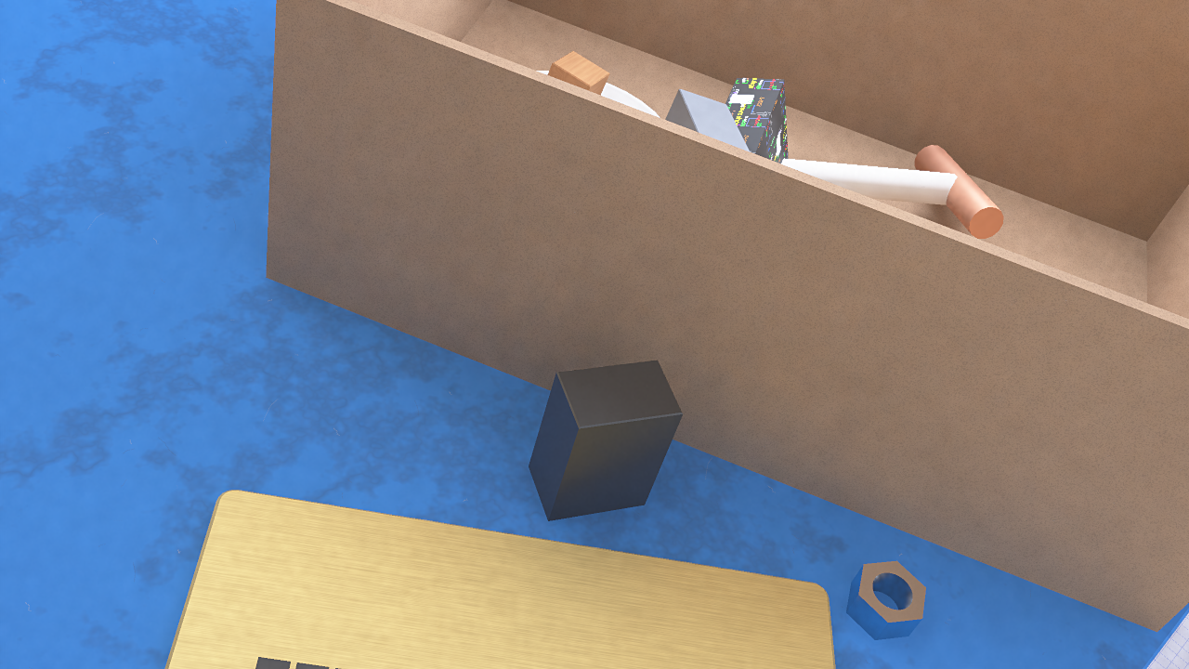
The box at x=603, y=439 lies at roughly 68.3 cm from the camera.
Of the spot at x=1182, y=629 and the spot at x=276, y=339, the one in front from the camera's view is the spot at x=276, y=339.
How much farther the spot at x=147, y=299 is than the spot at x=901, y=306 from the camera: 11.0 cm.
